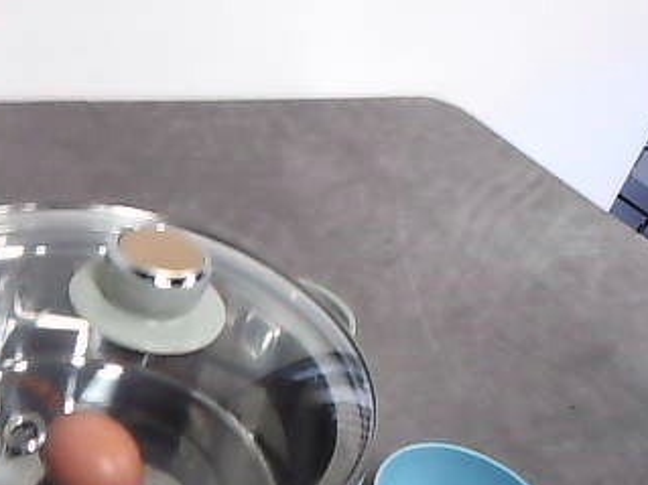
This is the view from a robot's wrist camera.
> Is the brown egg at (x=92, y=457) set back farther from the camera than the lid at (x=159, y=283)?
Yes
